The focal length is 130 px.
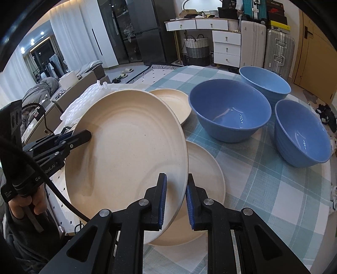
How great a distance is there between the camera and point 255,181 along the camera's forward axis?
0.211m

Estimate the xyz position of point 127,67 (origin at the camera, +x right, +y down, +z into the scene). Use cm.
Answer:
(-104.1, -168.8, 231.5)

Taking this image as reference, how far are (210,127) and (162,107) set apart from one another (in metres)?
0.111

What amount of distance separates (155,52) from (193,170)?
2286 mm

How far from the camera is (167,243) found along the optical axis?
16.1cm

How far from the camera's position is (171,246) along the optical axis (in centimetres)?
16.9

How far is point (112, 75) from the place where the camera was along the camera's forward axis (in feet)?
7.239

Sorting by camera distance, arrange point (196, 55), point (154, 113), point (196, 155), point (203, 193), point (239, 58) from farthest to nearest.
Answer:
point (196, 55), point (239, 58), point (196, 155), point (154, 113), point (203, 193)

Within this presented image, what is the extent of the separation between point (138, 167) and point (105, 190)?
6.6 cm

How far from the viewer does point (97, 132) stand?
0.591ft

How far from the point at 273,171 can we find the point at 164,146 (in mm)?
238

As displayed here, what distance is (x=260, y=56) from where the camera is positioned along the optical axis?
1042 mm

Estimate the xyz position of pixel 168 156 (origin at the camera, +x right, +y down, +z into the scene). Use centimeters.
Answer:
(-0.6, 1.3, 14.1)

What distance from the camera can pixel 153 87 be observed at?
1.619ft

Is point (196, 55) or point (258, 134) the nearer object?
point (258, 134)

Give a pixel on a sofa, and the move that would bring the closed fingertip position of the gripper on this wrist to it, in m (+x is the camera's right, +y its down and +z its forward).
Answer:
(76, 84), offset (-0.939, -0.610, 0.725)

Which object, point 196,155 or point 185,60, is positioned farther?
point 185,60

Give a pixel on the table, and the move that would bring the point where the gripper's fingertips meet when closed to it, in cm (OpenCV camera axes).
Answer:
(263, 168), offset (18.6, 1.3, 9.3)

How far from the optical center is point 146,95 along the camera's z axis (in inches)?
5.89
